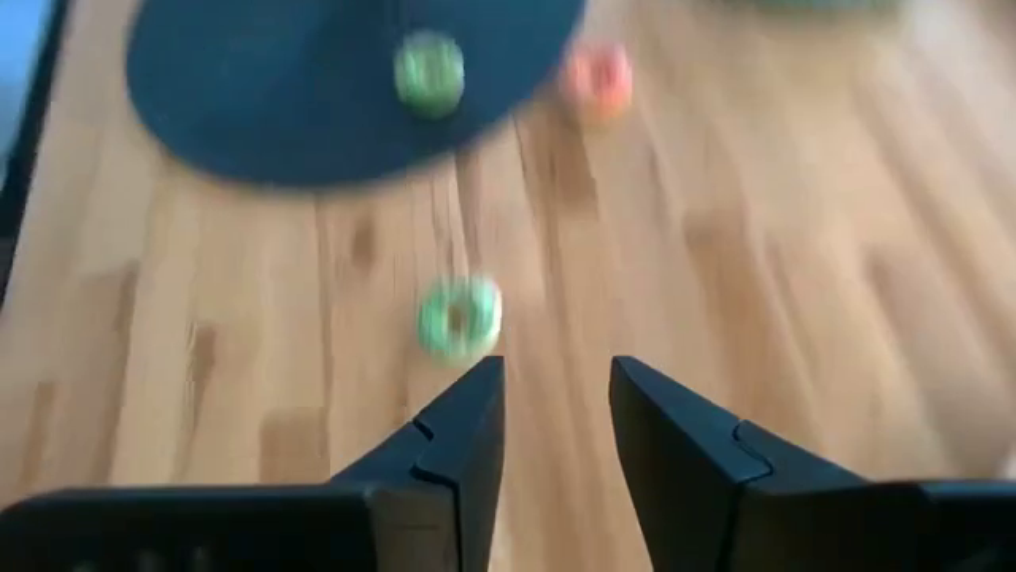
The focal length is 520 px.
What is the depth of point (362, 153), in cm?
35.3
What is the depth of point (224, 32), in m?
0.411
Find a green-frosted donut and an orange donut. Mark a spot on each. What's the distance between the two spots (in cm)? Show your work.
Green-frosted donut: pixel (429, 57), depth ≈ 35.3 cm
Orange donut: pixel (597, 65), depth ≈ 34.0 cm
Offset across the image ≈ 11.4 cm
Depth offset = 35.3 - 34.0 = 1.3 cm
Total distance = √(offset across the image² + depth offset²) = √(11.4² + 1.3²) = 11.5 cm
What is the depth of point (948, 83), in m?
0.324
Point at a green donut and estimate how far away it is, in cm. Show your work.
Position in the image: (461, 310)
Edges: (459, 280), (459, 363)
Apparent size = 363 - 280 = 83 px
Actual size ≈ 4.7 cm
Distance from the camera = focal length × actual size / apparent size = 520 × 4.7 / 83 = 29.4 cm
